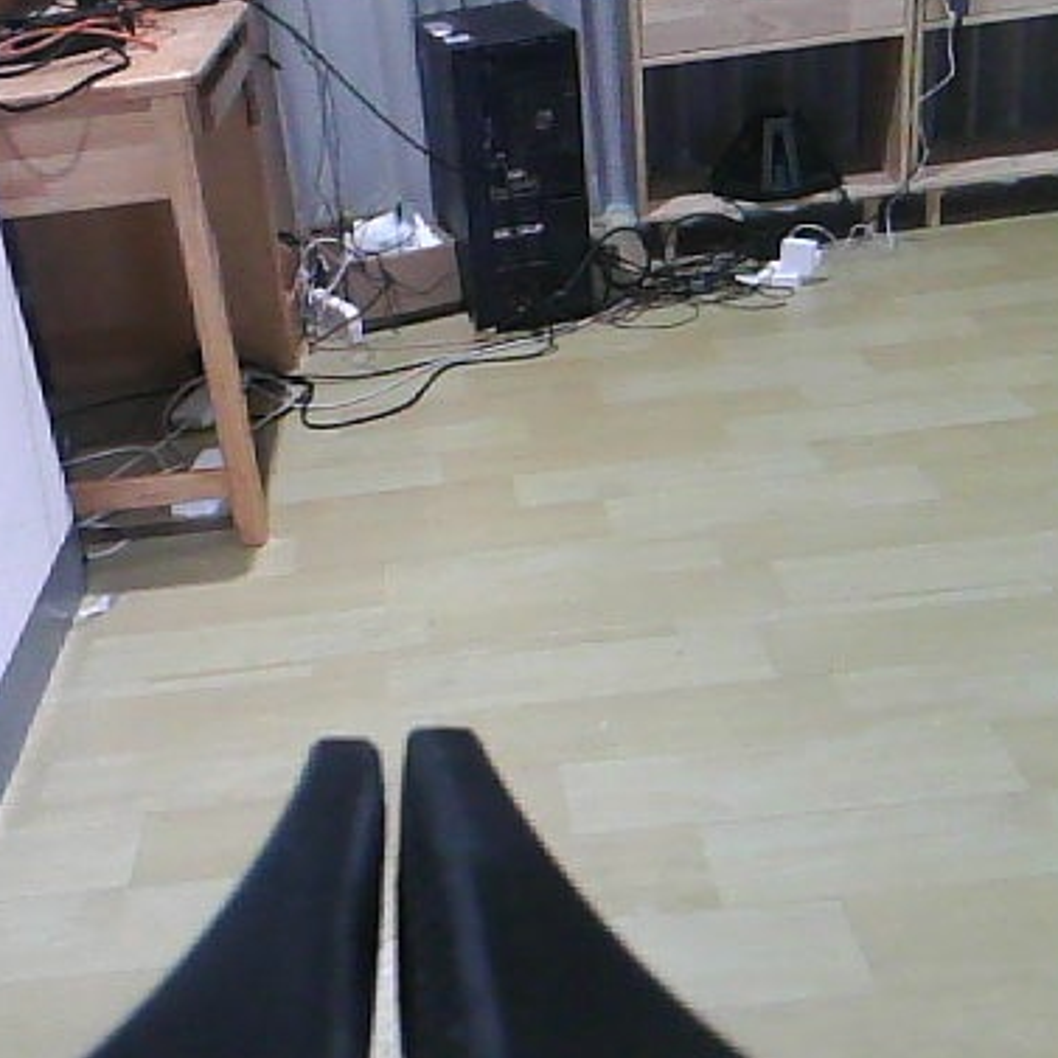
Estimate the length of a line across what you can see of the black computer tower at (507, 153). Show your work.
Physical size ≈ 66.4 cm
Endpoints: (493, 7), (525, 325)
Size in pixels = √((525 - 493)² + (325 - 7)²) = 320 px
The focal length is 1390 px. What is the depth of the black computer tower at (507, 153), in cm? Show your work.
Distance from the camera = focal length · physical size / size in pixels = 1390 · 66.4 / 320 = 288.4 cm
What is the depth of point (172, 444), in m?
2.583
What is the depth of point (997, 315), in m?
2.655
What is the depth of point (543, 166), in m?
2.774
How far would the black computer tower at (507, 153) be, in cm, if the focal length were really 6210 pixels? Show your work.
Distance from the camera = focal length · physical size / size in pixels = 6210 · 66.4 / 320 = 1288.6 cm
